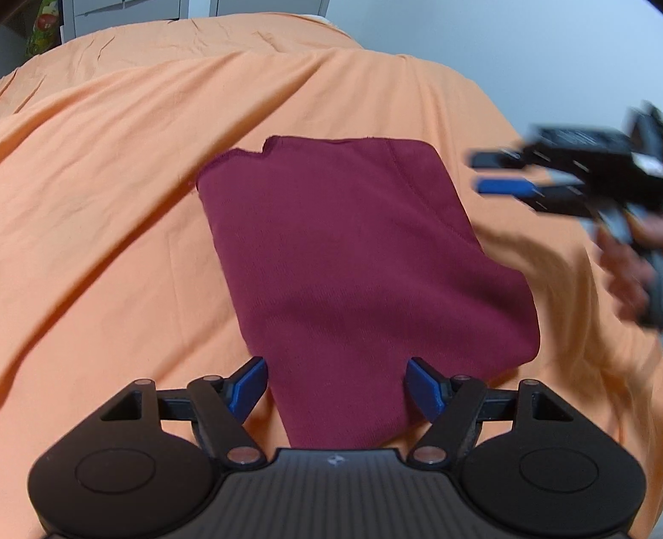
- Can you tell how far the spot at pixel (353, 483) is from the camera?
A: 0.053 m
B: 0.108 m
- A
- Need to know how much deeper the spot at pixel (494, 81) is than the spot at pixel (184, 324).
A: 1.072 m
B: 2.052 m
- A
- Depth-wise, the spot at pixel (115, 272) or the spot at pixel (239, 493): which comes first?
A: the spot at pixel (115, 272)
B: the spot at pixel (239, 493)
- B
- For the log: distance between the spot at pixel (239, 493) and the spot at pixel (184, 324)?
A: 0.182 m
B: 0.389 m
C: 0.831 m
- A
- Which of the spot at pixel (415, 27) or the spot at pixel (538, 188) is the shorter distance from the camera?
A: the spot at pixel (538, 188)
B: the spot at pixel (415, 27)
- A
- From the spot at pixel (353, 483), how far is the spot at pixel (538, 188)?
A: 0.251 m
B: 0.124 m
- A
